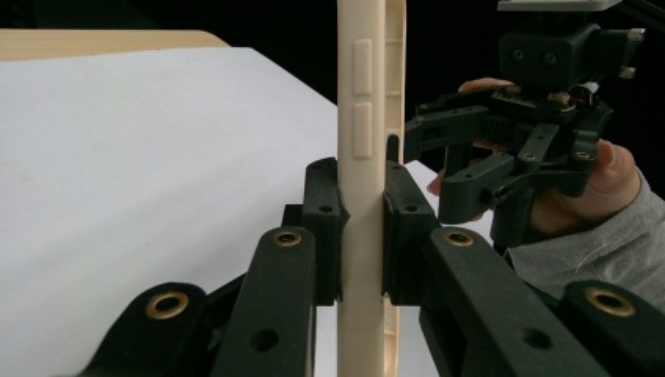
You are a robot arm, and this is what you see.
Which is the more distant of the point at column 80, row 362 and the point at column 11, row 234?
A: the point at column 11, row 234 B: the point at column 80, row 362
Answer: A
Distance from camera to the point at column 174, row 65: does it exceed 90 cm?
A: Yes B: No
Answer: B
How far from the camera would you say the point at column 287, row 248 is?
A: 7.2 cm B: 4.4 cm
Answer: A
Estimate how far the point at column 519, row 52 lies from the point at column 174, row 65 in the physical scene.
A: 40.0 cm B: 74.1 cm C: 137.3 cm D: 21.6 cm
Answer: A
The point at column 236, row 142 is how far from the camera?
A: 17.8 cm B: 4.0 cm C: 8.5 cm D: 37.4 cm
Answer: D
The point at column 519, row 52: less than 9 cm from camera?
A: No B: Yes
Answer: A
is the point at column 428, row 355 closer than 59 cm to the camera
A: Yes B: No
Answer: A
